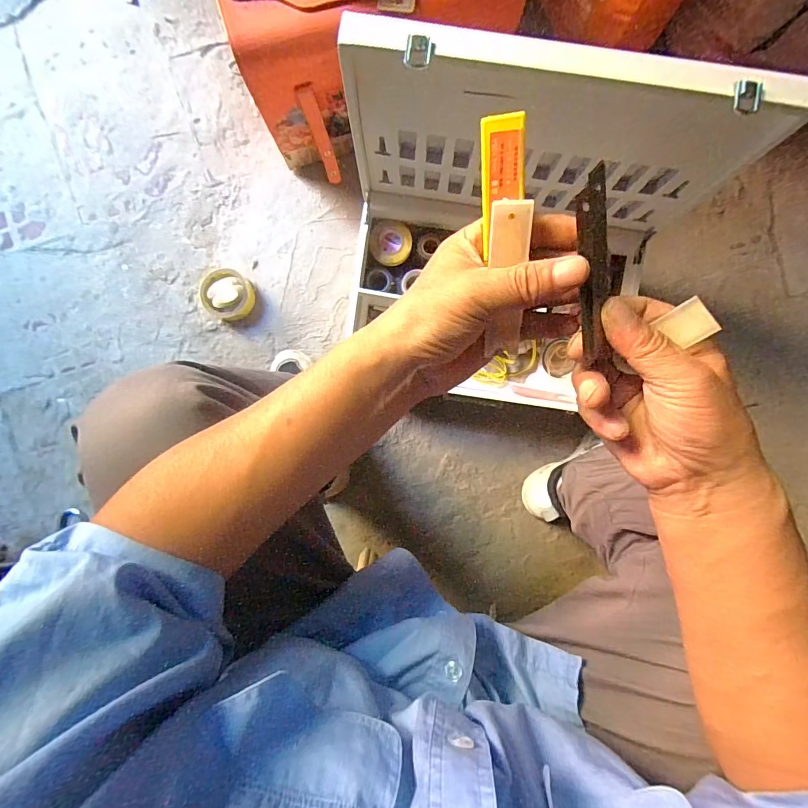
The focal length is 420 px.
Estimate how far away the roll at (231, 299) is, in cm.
86.3
